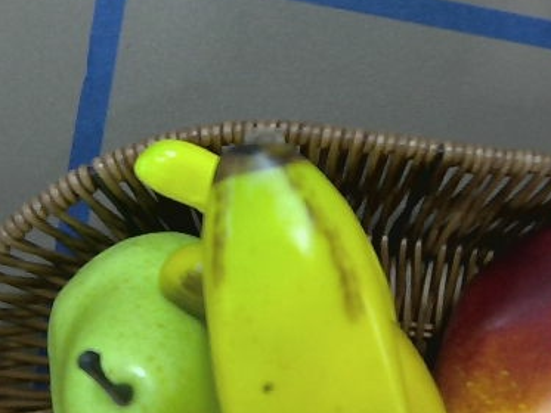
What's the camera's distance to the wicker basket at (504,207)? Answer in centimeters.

22.3 cm

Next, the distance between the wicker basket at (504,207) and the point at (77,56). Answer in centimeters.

15.3 cm

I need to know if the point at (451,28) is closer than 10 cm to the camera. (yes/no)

no

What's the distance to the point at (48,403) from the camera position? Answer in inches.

9.3 in

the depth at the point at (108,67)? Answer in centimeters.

23.7 cm

